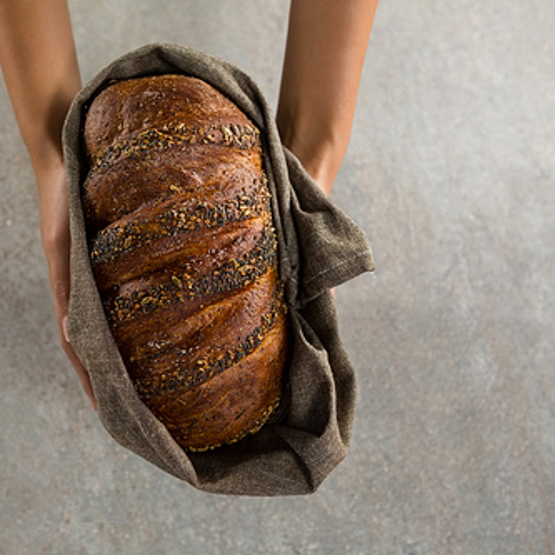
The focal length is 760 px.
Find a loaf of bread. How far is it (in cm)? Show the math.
Position in the image: (185, 255)
Endpoints: (152, 79), (225, 442)
Apparent span = sqrt((225 - 152)^2 + (442 - 79)^2) = 370 px
Actual span: about 26.5 cm
Distance = focal length * actual span / apparent span = 760 * 26.5 / 370 = 54.4 cm
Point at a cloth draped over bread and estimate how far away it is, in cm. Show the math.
Position in the image: (304, 294)
Endpoints: (170, 47), (277, 494)
Apparent span = sqrt((277 - 170)^2 + (494 - 47)^2) = 460 px
Actual span: about 35.2 cm
Distance = focal length * actual span / apparent span = 760 * 35.2 / 460 = 58.2 cm
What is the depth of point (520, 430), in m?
0.827
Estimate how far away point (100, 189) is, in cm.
55.8
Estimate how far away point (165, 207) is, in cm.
53.3
